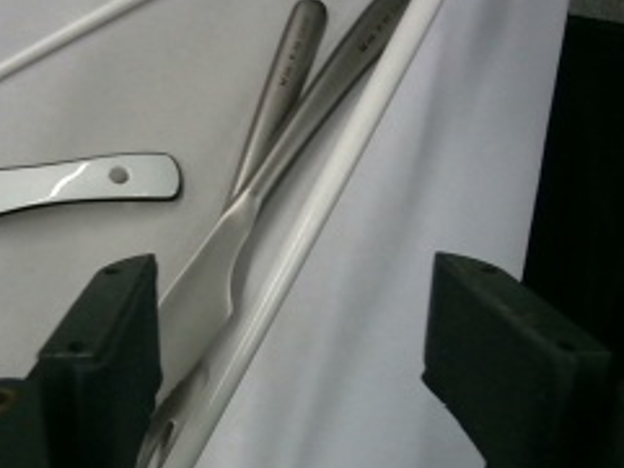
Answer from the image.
### At what distance from the camera does the metal fork seen at (x=218, y=267) appear (centimeters)? Number only.
17.4

### How far off is the thinner white chopstick seen at (x=91, y=24) from whoever took this picture (centimeters)? Number only.
20.1

### camera to the point at (x=6, y=190) longer than camera to the point at (x=415, y=99)?
no

